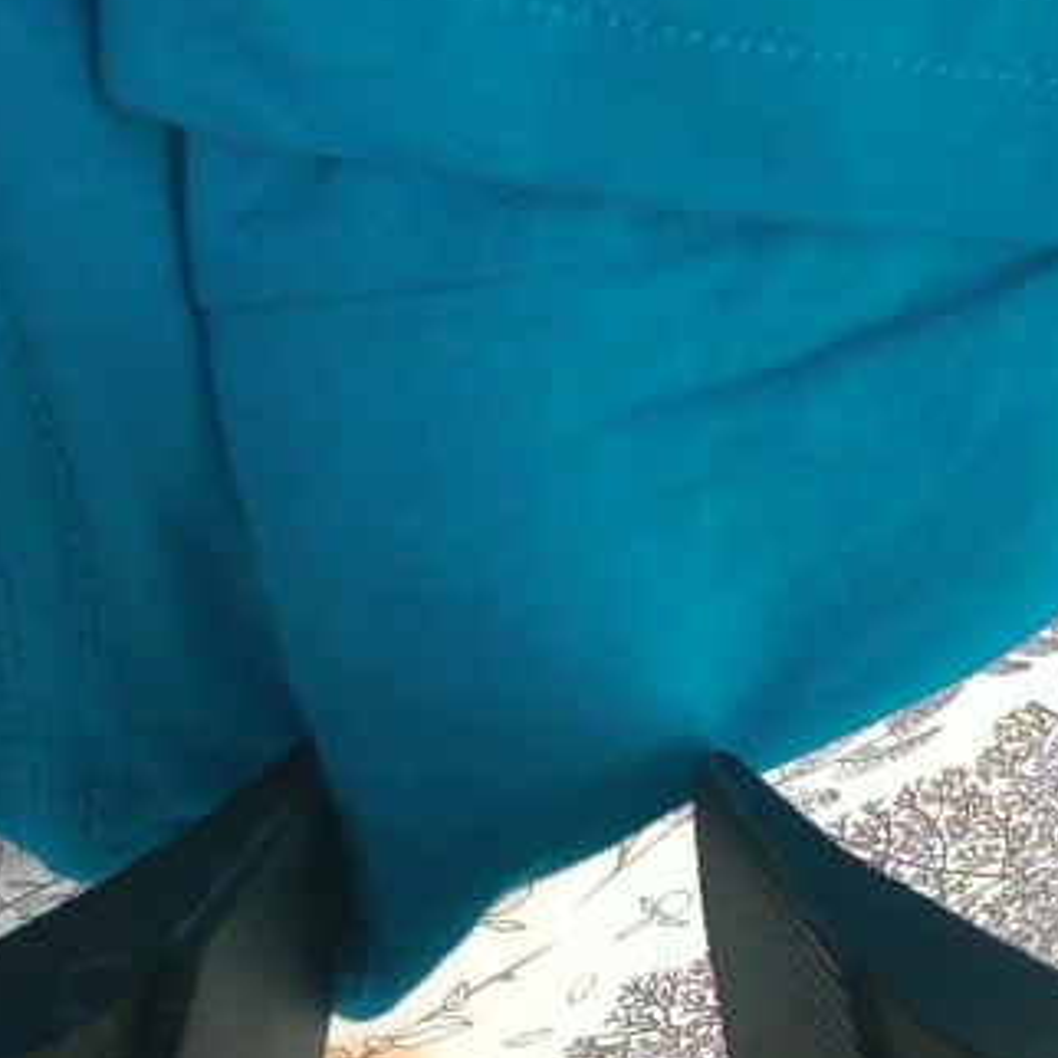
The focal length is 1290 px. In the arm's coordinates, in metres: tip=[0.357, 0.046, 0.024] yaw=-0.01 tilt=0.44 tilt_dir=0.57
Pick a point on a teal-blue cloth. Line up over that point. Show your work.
Teal-blue cloth: at (510, 310)
Going straight down, the gripper lands at: (514, 772)
Offset right in the picture ≈ -0.002 m
Offset up in the picture ≈ 0.058 m
Picture right, in the arm's axes = (cos(yaw), sin(yaw)) = (cos(-0.01), sin(-0.01)) = (1.000, -0.010)
Picture up, in the arm's axes = (-sin(yaw), cos(yaw)) = (0.010, 1.000)
Move = offset right × picture right + offset up × picture up = -0.002 × (1.000, -0.010) + 0.058 × (0.010, 1.000) = (-0.001, 0.058) m
New position = tip + move = (0.357, 0.046) + (-0.001, 0.058) = (0.356, 0.104) m
Distance to move = √((-0.001)² + 0.058²) = 0.058 m
Lined up to begin with (within 0.02 m)? 0.058 ≥ 0.02, so no
